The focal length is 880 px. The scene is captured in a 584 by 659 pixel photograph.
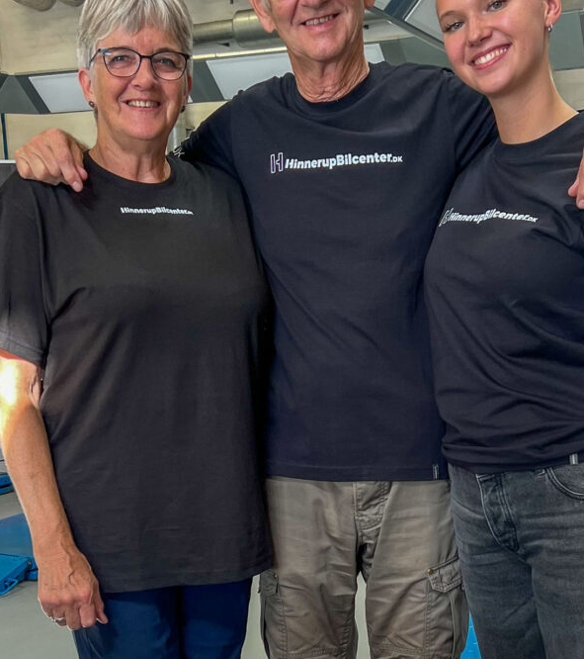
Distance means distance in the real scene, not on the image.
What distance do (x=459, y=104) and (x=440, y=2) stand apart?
0.78 feet

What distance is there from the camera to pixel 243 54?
4986 mm

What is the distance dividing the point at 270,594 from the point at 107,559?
1.22 feet

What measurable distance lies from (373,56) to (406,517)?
148 inches

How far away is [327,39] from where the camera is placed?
1652 mm

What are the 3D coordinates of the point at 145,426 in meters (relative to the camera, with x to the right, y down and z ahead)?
(-0.26, 0.17, 1.58)

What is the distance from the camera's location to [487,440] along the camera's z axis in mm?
1452

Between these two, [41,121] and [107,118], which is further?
[41,121]

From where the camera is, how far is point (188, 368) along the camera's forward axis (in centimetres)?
159

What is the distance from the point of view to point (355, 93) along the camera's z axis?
174 cm

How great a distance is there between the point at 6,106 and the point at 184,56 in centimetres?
424

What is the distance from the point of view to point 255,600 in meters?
3.81

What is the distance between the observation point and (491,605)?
1.56 meters

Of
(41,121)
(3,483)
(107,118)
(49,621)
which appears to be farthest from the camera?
(41,121)

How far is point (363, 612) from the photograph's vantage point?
3.65 m

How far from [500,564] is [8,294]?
98 centimetres

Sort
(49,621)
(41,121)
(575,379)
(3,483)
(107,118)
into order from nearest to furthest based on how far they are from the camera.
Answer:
1. (575,379)
2. (107,118)
3. (49,621)
4. (3,483)
5. (41,121)

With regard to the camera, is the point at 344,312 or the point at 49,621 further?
the point at 49,621

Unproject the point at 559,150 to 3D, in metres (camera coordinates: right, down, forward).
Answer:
(0.45, -0.30, 1.44)

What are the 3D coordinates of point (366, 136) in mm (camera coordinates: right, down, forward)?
(144, -374, 1677)

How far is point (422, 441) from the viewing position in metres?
1.64

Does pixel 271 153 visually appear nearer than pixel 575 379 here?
No

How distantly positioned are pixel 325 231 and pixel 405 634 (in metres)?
0.80
